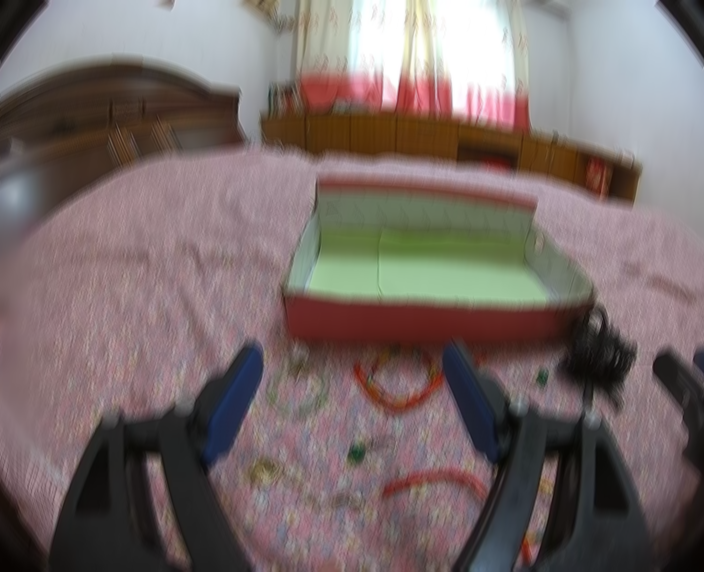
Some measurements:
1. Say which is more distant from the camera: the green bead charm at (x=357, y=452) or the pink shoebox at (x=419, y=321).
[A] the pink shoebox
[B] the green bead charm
A
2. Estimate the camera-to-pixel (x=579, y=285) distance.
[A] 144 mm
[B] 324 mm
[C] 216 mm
C
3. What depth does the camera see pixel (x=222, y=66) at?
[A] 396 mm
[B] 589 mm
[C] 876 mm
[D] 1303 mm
D
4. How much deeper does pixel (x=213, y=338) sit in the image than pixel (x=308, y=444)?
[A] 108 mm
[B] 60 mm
B
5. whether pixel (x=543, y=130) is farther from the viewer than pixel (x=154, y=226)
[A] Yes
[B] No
A
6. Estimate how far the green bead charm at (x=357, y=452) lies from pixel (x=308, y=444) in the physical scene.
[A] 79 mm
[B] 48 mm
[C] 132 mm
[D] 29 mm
D
